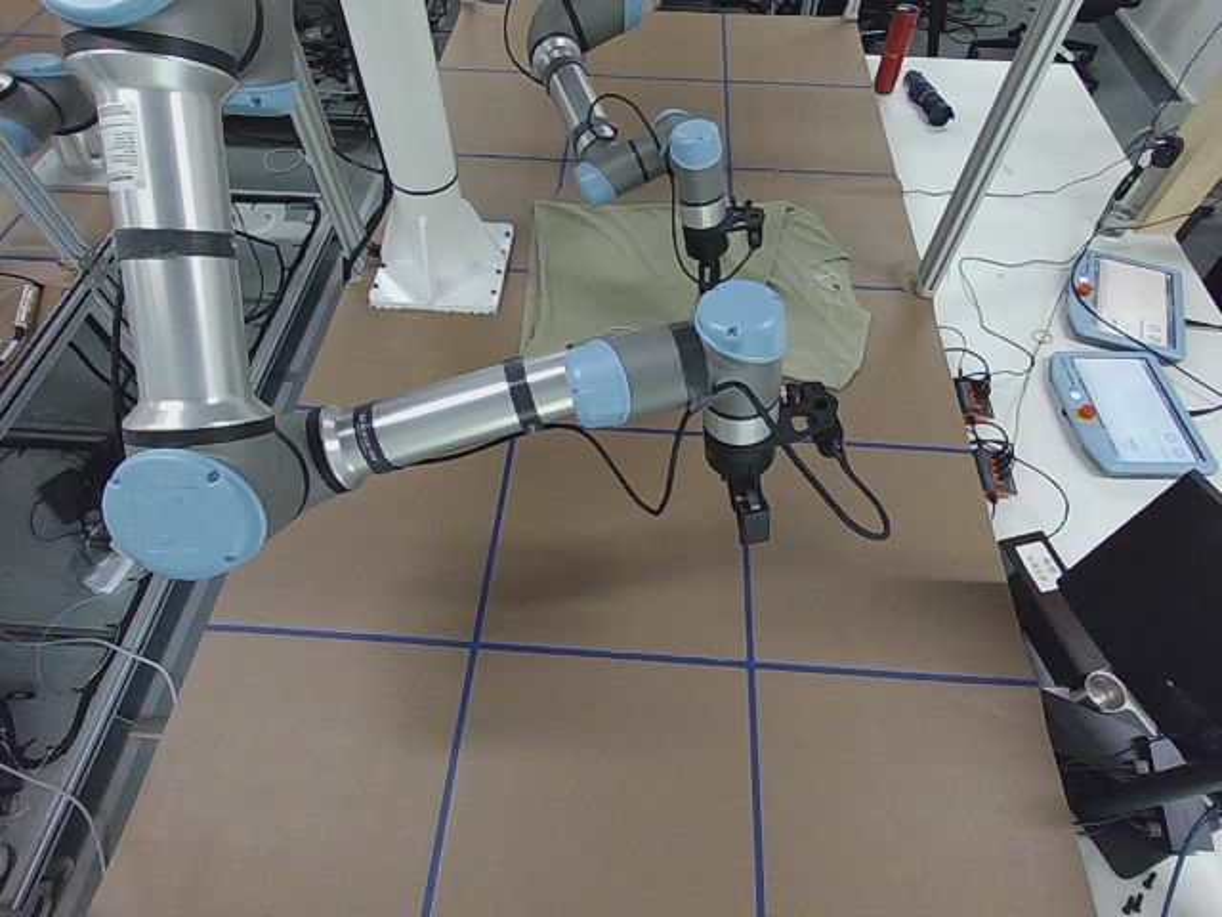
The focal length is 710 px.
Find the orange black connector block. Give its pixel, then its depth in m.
(972, 390), 1.380 m
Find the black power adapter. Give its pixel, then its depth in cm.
(1033, 564), 114.1 cm
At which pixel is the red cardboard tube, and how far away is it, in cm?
(902, 31), 195.8 cm
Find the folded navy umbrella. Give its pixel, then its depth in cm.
(927, 96), 203.8 cm
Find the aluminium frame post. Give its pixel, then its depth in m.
(1049, 33), 1.022 m
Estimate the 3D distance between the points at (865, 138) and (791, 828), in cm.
160.1
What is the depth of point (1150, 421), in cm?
135.5
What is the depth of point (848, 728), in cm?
95.9
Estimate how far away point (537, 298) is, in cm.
143.6
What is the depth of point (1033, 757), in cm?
93.7
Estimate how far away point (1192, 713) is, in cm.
88.0
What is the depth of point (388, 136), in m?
1.19
